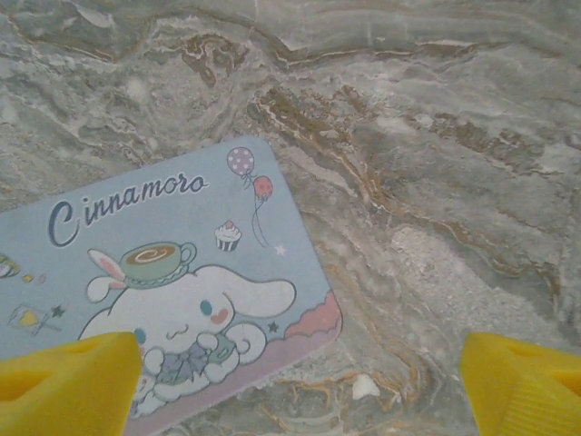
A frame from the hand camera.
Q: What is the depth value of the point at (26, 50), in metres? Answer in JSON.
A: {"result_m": 0.265}
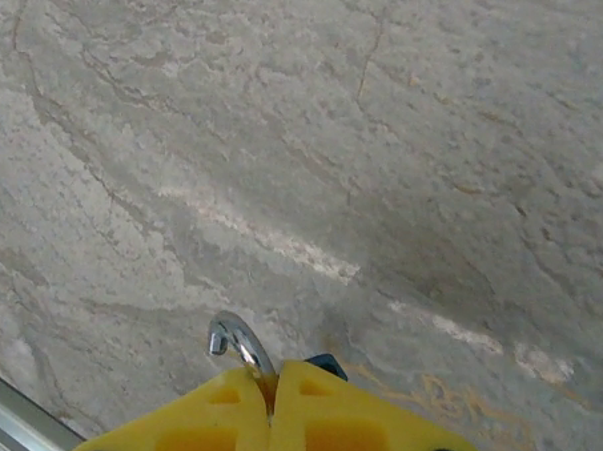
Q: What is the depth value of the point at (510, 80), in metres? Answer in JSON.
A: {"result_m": 0.109}
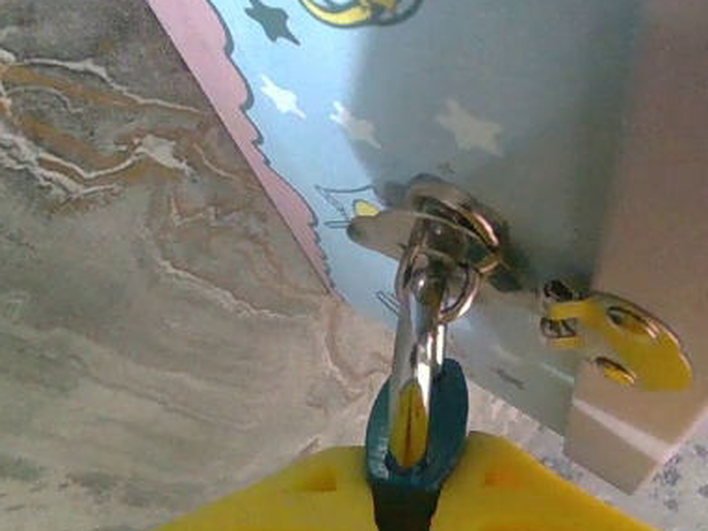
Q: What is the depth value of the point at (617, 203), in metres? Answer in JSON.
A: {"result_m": 0.063}
